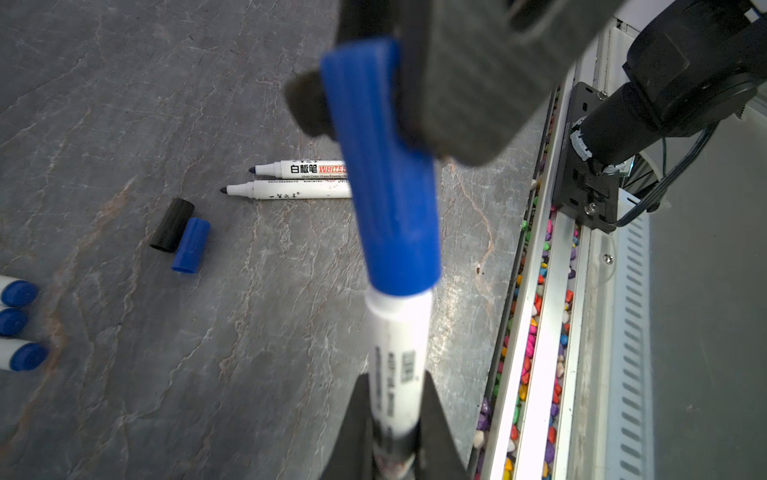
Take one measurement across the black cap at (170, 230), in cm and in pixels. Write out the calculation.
Actual size ≈ 3.5 cm
Opposite edges: (161, 250), (184, 200)
Apparent size = sqrt((184 - 161)^2 + (250 - 200)^2) = 55 px
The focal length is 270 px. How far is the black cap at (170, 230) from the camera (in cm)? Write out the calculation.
Distance from the camera = focal length * actual size / apparent size = 270 * 3.5 / 55 = 17.2 cm
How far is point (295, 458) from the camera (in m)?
0.16
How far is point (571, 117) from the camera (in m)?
0.33
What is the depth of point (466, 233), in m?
0.24
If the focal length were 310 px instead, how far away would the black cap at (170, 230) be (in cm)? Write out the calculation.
Distance from the camera = focal length * actual size / apparent size = 310 * 3.5 / 55 = 19.7 cm
